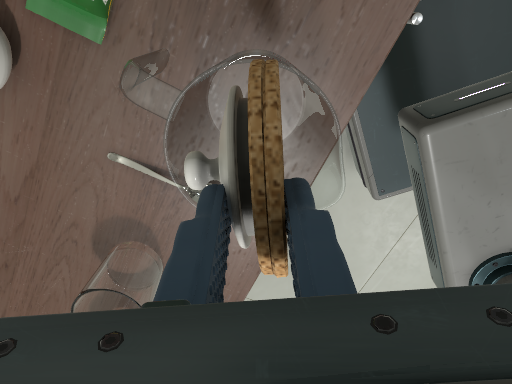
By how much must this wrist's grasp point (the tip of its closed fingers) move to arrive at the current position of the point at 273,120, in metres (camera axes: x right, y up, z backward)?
(0.006, 0.029, 0.032)

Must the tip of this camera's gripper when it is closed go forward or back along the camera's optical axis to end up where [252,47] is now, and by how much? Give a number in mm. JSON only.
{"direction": "forward", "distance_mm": 195}

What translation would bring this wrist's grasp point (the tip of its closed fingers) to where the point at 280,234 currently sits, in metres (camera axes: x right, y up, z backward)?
(0.009, -0.011, 0.027)

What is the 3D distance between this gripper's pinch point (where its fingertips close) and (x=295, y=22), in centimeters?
24.8

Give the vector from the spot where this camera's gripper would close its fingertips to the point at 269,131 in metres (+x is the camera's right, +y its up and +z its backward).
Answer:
(0.004, 0.025, 0.033)

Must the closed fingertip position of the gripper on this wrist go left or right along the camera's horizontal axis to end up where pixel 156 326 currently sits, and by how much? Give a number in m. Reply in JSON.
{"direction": "left", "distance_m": 0.019}

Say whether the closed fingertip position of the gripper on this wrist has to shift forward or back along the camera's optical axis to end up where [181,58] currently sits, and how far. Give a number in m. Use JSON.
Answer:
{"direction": "forward", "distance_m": 0.201}

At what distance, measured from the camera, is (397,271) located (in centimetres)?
149.4

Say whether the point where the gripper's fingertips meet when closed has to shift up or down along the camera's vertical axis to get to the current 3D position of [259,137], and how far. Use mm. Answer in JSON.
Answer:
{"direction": "up", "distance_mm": 23}

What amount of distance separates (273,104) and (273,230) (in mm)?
45

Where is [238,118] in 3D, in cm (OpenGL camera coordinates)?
(-0.7, 3.1, -15.7)

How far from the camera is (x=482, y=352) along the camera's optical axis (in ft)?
0.200

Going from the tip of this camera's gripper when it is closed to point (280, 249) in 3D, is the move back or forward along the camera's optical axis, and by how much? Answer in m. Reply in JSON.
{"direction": "back", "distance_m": 0.022}

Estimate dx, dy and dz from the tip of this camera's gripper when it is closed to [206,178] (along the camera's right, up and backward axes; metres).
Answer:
(-0.024, 0.011, -0.018)

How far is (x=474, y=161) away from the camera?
42.9 centimetres

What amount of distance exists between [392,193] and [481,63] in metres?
0.384

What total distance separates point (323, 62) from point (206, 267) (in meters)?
0.305

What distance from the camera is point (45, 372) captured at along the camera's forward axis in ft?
0.214

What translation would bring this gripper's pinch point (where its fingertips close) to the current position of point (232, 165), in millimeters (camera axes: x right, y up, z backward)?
(-9, 14, 18)

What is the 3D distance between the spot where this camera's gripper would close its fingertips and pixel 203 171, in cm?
3.3
